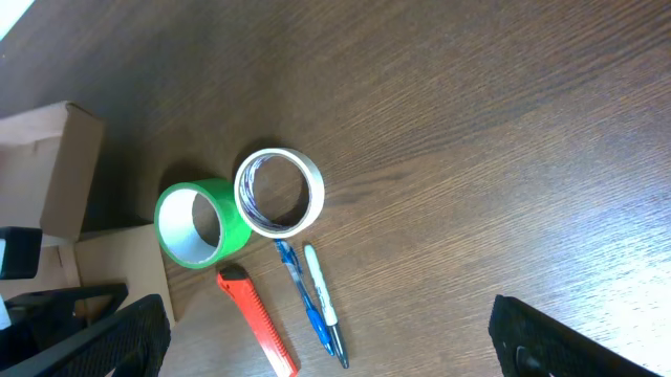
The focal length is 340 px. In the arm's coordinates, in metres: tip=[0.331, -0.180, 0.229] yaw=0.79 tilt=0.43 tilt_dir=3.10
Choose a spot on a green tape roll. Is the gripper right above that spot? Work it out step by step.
Green tape roll: at (185, 245)
Going straight down, the gripper lands at: (408, 197)
Error right in the picture ≈ -0.238 m
Error up in the picture ≈ -0.061 m
Picture right, in the arm's axes = (cos(yaw), sin(yaw)) = (cos(0.79), sin(0.79)) = (0.704, 0.710)
Picture up, in the arm's axes = (-sin(yaw), cos(yaw)) = (-0.710, 0.704)
Move = error right · picture right + error up · picture up = -0.238 · (0.704, 0.710) + (-0.061) · (-0.710, 0.704) = (-0.124, -0.212) m
New position = tip + move = (0.331, -0.180) + (-0.124, -0.212) = (0.207, -0.392) m
Length of the move = √((-0.124)² + (-0.212)²) = 0.246 m
Lined up (within 0.02 m)? 0.246 ≥ 0.02, so no
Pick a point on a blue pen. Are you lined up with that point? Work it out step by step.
Blue pen: at (289, 261)
Going straight down, the gripper lands at: (408, 197)
Error right in the picture ≈ -0.121 m
Error up in the picture ≈ -0.074 m
Picture right, in the arm's axes = (cos(yaw), sin(yaw)) = (cos(0.79), sin(0.79)) = (0.704, 0.710)
Picture up, in the arm's axes = (-sin(yaw), cos(yaw)) = (-0.710, 0.704)
Move = error right · picture right + error up · picture up = -0.121 · (0.704, 0.710) + (-0.074) · (-0.710, 0.704) = (-0.033, -0.138) m
New position = tip + move = (0.331, -0.180) + (-0.033, -0.138) = (0.298, -0.318) m
Length of the move = √((-0.033)² + (-0.138)²) = 0.142 m
Lined up (within 0.02 m)? 0.142 ≥ 0.02, so no
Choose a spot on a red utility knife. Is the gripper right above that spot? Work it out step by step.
Red utility knife: at (234, 281)
Going straight down, the gripper lands at: (408, 197)
Error right in the picture ≈ -0.186 m
Error up in the picture ≈ -0.101 m
Picture right, in the arm's axes = (cos(yaw), sin(yaw)) = (cos(0.79), sin(0.79)) = (0.704, 0.710)
Picture up, in the arm's axes = (-sin(yaw), cos(yaw)) = (-0.710, 0.704)
Move = error right · picture right + error up · picture up = -0.186 · (0.704, 0.710) + (-0.101) · (-0.710, 0.704) = (-0.059, -0.203) m
New position = tip + move = (0.331, -0.180) + (-0.059, -0.203) = (0.272, -0.383) m
Length of the move = √((-0.059)² + (-0.203)²) = 0.211 m
Lined up (within 0.02 m)? 0.211 ≥ 0.02, so no
